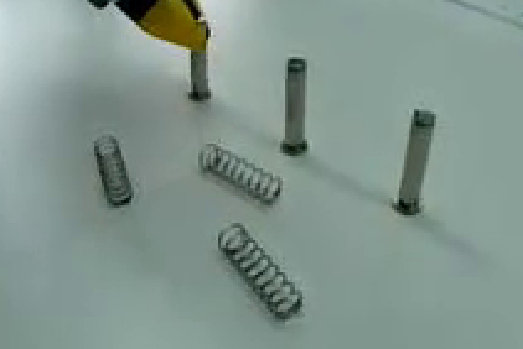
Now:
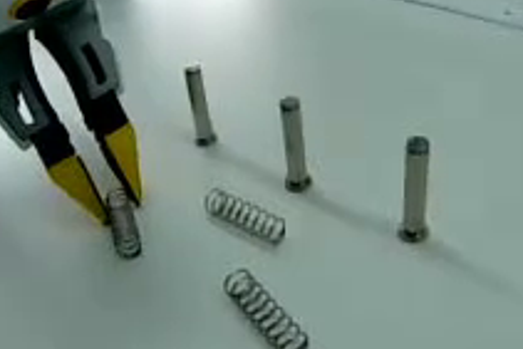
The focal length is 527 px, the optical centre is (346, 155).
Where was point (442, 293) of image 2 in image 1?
[434, 266]
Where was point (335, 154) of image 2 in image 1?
[326, 125]
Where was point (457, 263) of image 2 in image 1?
[449, 240]
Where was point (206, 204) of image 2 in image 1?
[201, 158]
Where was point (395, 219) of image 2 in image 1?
[391, 190]
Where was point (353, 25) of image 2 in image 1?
[350, 3]
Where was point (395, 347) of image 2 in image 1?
[388, 315]
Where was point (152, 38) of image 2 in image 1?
out of view
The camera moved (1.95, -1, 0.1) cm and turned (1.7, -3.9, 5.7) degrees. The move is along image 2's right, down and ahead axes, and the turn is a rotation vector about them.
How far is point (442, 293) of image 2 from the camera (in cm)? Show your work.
Match in image 1: (434, 266)
Lens distortion: small
Corrected for the turn = (434, 266) rotated by (-1.7, 3.9, -5.7) degrees = (484, 273)
Shift in x = 484 - 442 = 42 px
Pixels from centre = 484 - 346 = 138 px
Depth = (focal length * move right - pixels from centre * move ahead) / shift = (527 * 1.95 - 138 * 0.1) / 42 = (1027.65 - 13.8) / 42 = 1013.85 / 42 = 24.1 cm
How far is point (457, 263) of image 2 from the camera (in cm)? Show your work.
Match in image 1: (449, 240)
Lens distortion: small
Corrected for the turn = (449, 240) rotated by (-1.7, 3.9, -5.7) degrees = (496, 245)
Shift in x = 496 - 457 = 39 px
Pixels from centre = 496 - 346 = 150 px
Depth = (focal length * move right - pixels from centre * move ahead) / shift = (527 * 1.95 - 150 * 0.1) / 39 = (1027.65 - 15) / 39 = 1012.65 / 39 = 26.0 cm
